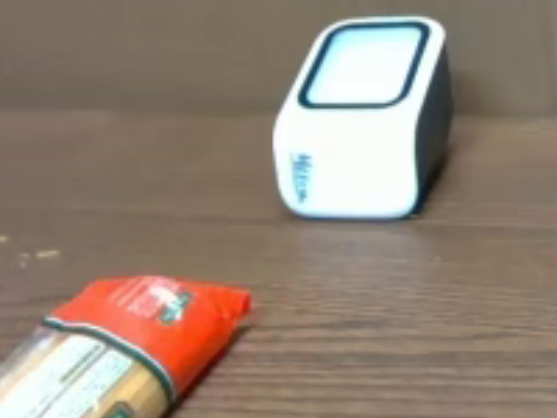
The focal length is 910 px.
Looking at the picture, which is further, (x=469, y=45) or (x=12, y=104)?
(x=12, y=104)

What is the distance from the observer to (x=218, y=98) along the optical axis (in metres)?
0.792

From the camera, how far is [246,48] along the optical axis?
2.466ft

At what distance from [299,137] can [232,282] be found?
3.69 inches

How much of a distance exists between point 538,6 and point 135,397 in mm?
378

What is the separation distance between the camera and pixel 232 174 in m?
0.662

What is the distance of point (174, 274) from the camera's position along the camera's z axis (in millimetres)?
550

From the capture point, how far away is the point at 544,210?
1.712 ft

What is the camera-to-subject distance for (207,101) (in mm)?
800

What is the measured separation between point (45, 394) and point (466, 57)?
1.274 ft

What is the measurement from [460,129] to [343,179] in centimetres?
14.7

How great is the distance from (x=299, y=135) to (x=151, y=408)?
0.643 ft

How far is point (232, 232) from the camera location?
1.908ft

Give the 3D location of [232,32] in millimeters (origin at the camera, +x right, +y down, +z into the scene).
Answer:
(-34, -143, 750)

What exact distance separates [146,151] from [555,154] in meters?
0.317

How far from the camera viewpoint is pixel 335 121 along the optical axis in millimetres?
542

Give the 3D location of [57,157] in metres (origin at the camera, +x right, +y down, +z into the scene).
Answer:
(-0.163, -0.042, 0.757)

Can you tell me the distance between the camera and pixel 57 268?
0.585m

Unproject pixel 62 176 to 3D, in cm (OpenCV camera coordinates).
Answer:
(-15.0, -2.5, 71.8)
